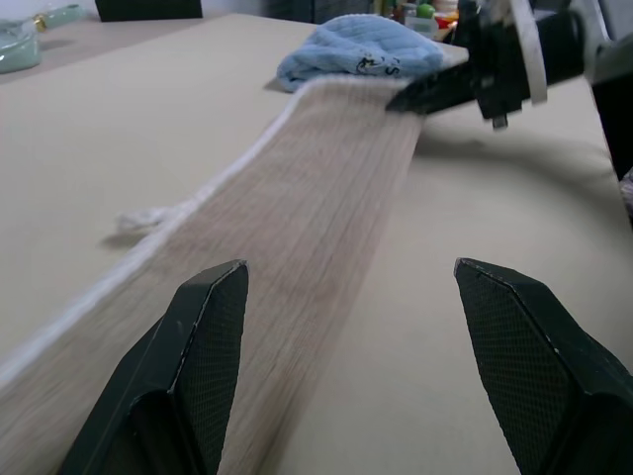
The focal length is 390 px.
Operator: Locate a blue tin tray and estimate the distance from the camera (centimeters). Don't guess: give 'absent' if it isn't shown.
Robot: absent
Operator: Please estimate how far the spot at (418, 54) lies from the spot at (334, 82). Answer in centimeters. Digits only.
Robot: 9.5
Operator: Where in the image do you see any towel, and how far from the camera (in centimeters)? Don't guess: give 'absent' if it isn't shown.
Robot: (297, 228), 21.9 cm
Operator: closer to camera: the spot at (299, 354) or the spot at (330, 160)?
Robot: spot at (299, 354)
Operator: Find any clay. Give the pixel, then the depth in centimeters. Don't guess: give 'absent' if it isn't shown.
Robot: absent
